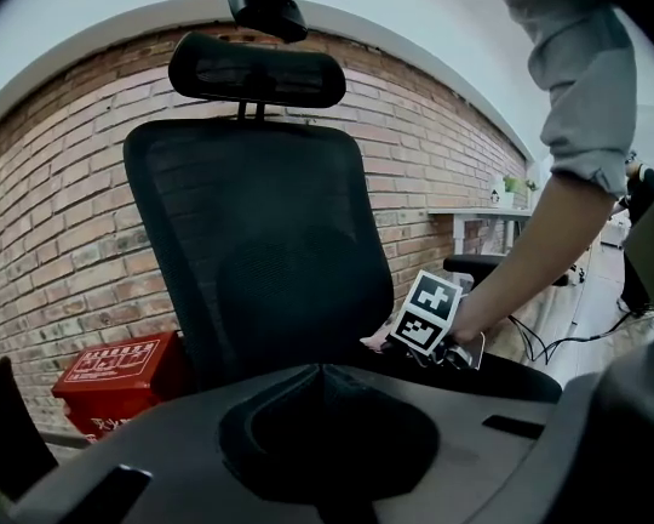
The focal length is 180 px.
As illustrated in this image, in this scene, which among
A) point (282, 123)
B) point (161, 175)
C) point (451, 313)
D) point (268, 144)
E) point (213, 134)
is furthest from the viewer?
point (282, 123)

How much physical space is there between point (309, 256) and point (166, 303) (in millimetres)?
408

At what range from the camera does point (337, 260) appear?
38.0 centimetres

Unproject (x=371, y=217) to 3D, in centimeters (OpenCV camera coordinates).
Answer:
(11.3, -11.4, 45.9)

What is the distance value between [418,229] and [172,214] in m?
0.81

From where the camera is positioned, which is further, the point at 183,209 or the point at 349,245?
the point at 349,245

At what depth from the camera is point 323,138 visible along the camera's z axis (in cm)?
43.3

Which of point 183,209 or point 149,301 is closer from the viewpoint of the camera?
point 183,209

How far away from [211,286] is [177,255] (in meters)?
0.07

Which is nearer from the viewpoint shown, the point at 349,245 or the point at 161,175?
the point at 161,175

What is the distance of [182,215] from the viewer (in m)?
0.24

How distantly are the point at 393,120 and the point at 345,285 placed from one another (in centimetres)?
68.7

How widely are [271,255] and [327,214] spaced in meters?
0.16

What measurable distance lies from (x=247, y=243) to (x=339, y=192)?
24.9cm

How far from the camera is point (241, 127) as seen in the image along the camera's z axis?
1.079ft

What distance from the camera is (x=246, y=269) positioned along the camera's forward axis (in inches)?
11.11

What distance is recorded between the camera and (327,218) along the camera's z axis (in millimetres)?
390

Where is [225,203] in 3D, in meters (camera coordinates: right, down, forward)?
(-0.175, -0.105, 0.287)

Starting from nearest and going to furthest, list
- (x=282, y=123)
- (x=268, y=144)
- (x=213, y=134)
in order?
(x=213, y=134) < (x=268, y=144) < (x=282, y=123)

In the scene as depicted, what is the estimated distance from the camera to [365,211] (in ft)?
1.49

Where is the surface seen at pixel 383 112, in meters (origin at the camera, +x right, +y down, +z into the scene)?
(0.220, -0.576, 0.586)

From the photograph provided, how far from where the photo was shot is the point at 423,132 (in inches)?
27.16

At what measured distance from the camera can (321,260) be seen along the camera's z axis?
36.0 centimetres
